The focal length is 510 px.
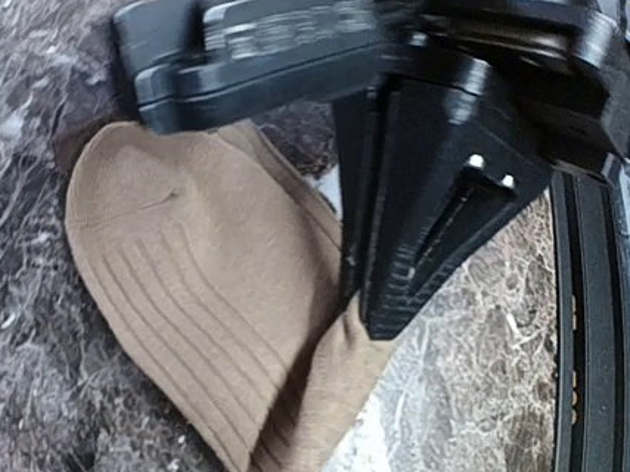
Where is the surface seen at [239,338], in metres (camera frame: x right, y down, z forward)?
(-0.024, 0.032, 0.157)

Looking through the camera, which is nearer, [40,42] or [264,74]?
[264,74]

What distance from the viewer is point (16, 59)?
185mm

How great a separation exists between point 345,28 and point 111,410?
0.13 metres

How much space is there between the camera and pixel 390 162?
0.13 m

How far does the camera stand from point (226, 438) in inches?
5.67

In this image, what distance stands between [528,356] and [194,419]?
140 mm

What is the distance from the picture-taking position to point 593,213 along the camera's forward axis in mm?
246

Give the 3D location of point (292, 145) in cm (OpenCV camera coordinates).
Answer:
(-0.9, -3.7, 20.5)

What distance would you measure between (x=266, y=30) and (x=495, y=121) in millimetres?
67

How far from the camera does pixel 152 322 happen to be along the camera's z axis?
0.15 meters

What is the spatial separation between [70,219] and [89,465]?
8.1 cm

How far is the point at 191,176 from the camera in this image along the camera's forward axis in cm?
17.3

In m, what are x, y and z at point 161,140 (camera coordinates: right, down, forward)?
(-0.054, -0.034, 0.173)

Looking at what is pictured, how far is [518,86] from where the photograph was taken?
4.72 inches

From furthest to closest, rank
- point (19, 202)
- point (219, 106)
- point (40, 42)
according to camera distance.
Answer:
point (40, 42) → point (19, 202) → point (219, 106)

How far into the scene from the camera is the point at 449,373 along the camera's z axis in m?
0.18

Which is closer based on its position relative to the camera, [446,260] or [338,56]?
[338,56]

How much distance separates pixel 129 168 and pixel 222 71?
0.10 meters

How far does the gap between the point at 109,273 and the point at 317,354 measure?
72 mm

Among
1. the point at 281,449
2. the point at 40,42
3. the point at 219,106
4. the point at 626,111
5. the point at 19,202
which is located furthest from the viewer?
the point at 40,42

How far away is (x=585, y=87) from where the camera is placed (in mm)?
108

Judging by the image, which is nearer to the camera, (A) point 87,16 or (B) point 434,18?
(B) point 434,18
